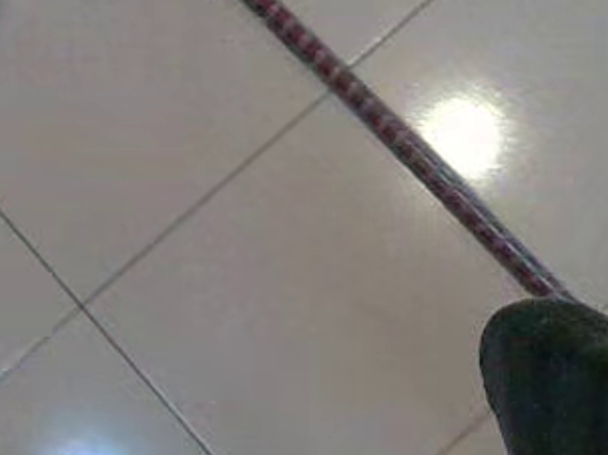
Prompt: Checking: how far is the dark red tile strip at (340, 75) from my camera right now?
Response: I'd say 0.757 m.

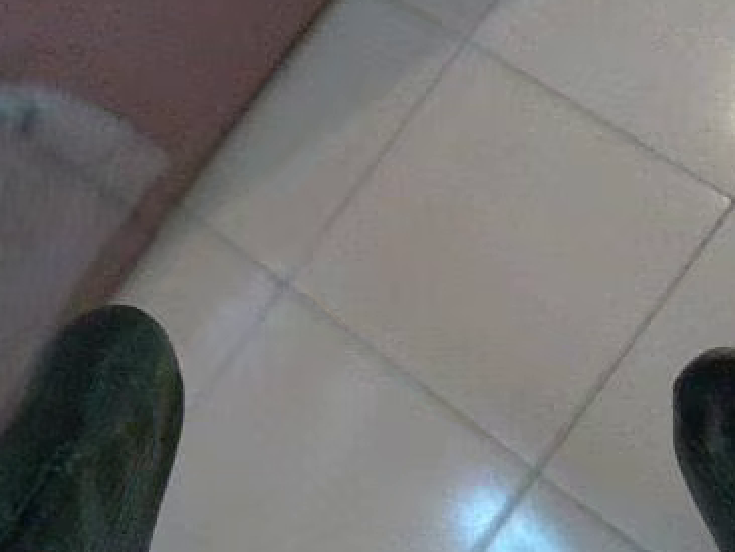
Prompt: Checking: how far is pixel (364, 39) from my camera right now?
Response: I'd say 0.839 m.

